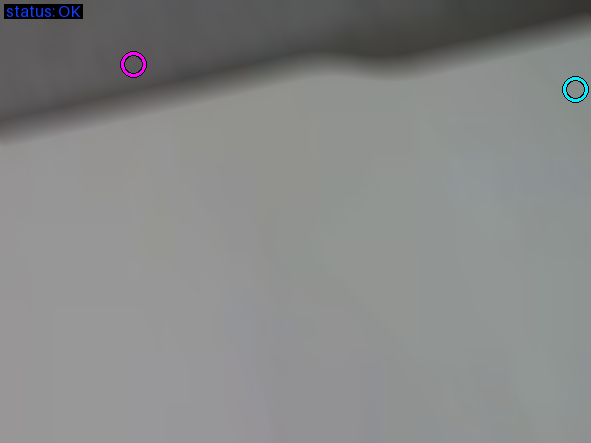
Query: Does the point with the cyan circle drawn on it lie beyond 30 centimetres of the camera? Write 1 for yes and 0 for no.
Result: 1
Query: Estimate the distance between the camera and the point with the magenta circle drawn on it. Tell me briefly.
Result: 52.8 centimetres or so.
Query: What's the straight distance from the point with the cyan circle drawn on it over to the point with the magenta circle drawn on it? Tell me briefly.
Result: Just about 24.3 centimetres.
